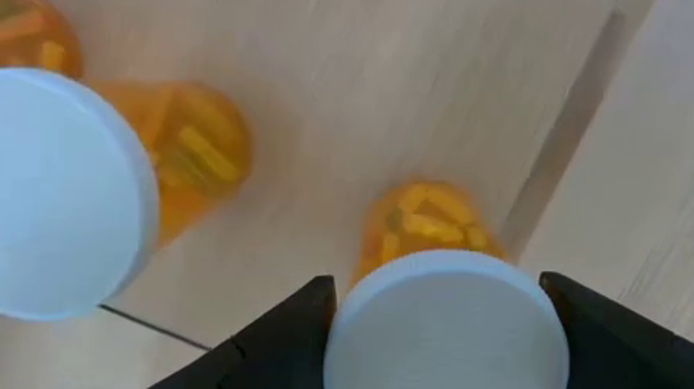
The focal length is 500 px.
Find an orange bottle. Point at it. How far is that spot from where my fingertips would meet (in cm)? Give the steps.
Where the fingertips would meet: at (433, 300), depth ≈ 11.0 cm
Orange bottle: at (438, 346), depth ≈ 8.3 cm
Forward = object depth − fingertip depth = 8.3 − 11.0 = -2.7 cm
Right of the fingertips ≈ -0.1 cm
Down from the fingertips ≈ 0.3 cm
Distance = √(forward² + right² + down²) = √((-2.7)² + (-0.1)² + 0.3²) = 2.7 cm
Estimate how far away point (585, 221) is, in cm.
19.3
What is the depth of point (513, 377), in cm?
8.5
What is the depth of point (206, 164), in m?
0.137
